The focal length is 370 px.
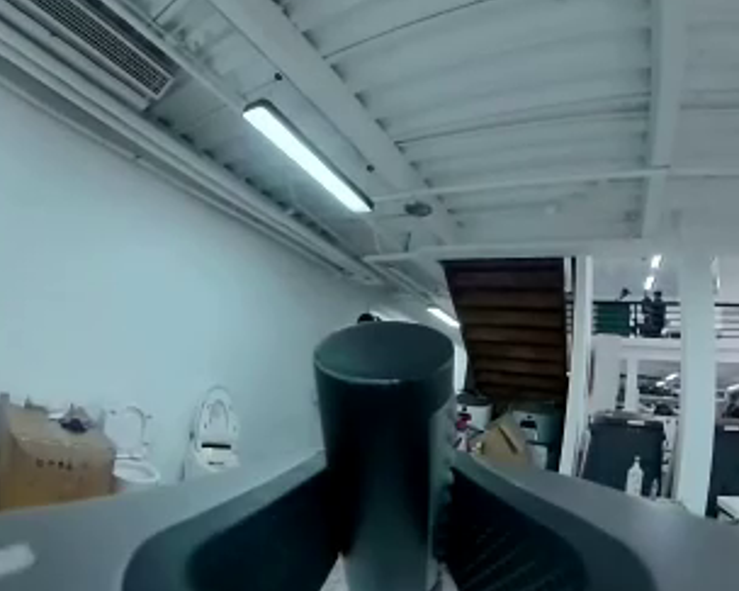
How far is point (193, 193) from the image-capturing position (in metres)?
2.91

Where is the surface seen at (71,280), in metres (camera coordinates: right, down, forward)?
(-2.094, -0.084, 2.214)

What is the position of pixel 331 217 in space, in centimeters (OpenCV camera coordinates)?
(-40.3, -82.1, 381.8)

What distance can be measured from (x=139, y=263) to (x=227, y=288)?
2.812ft

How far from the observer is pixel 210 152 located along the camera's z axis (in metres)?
3.01

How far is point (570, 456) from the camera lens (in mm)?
2595

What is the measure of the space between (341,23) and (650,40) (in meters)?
1.47

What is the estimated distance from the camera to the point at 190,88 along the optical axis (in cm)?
221.6

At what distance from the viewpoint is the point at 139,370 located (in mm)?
2640

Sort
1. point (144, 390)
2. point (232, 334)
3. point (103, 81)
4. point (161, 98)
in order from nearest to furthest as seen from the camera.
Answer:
1. point (103, 81)
2. point (161, 98)
3. point (144, 390)
4. point (232, 334)

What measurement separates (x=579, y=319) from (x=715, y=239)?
1.33 metres

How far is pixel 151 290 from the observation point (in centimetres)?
272.7

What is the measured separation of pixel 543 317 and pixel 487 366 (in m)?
1.18

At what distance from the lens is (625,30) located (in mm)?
1183

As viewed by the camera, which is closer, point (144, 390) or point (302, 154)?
point (302, 154)

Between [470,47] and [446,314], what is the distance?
429.6cm

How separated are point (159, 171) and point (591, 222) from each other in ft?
11.81

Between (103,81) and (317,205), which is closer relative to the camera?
(103,81)

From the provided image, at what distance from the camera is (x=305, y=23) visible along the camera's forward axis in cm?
158.4

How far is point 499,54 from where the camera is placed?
1.54 m

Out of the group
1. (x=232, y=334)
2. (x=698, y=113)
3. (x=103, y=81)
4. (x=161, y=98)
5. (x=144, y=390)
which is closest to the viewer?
(x=698, y=113)

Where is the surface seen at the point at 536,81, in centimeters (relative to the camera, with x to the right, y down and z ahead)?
(86.0, -111.8, 163.2)

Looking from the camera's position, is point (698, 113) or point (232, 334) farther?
point (232, 334)
